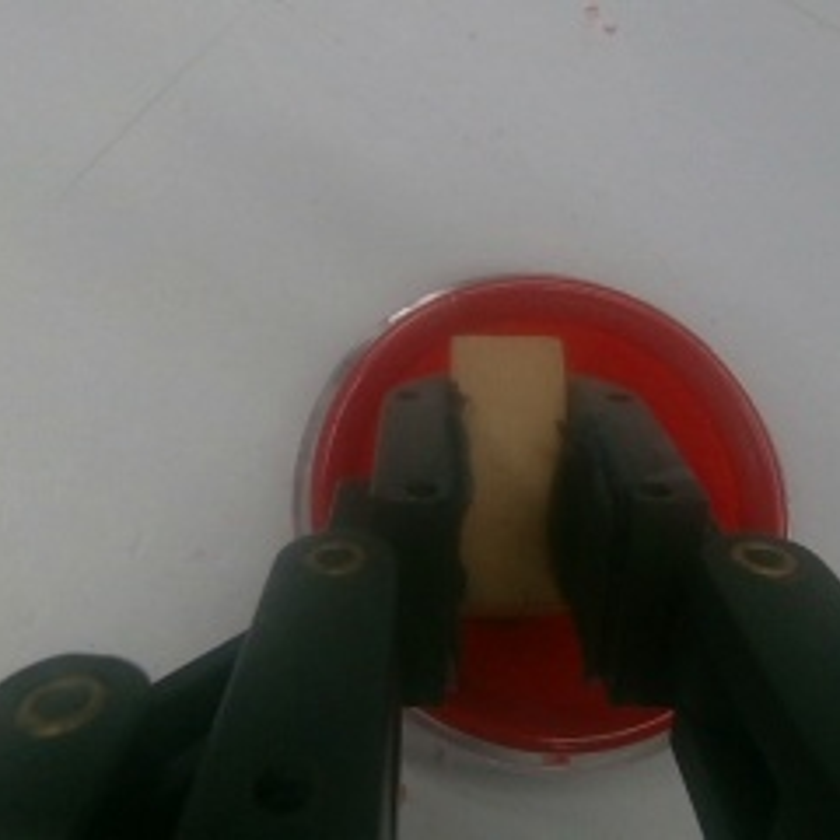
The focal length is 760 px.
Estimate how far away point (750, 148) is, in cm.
16.5
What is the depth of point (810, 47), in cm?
17.6
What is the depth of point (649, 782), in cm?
12.3
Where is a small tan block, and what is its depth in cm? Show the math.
Position in the image: (509, 369)
Opposite edges: (507, 337), (507, 617)
Size in the image = 617 - 337 = 280 px
Physical size ≈ 3.6 cm
Distance = focal length × physical size / size in the image = 760 × 3.6 / 280 = 9.8 cm
